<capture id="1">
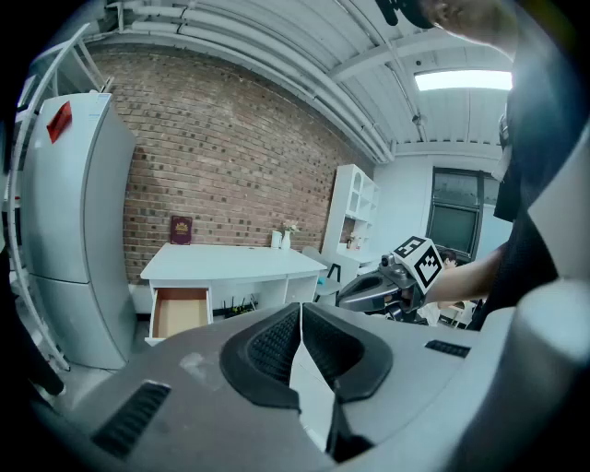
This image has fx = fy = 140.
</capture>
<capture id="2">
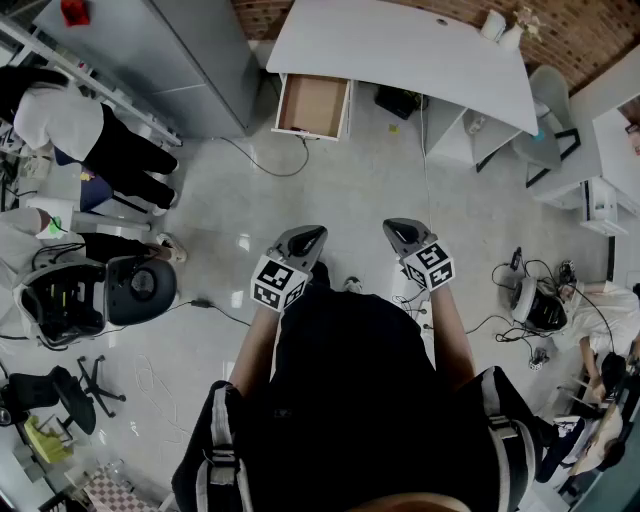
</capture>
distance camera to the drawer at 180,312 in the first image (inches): 22.7
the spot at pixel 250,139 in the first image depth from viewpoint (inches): 42.8
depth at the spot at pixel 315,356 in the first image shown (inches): 3.1
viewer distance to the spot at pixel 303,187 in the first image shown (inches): 61.9
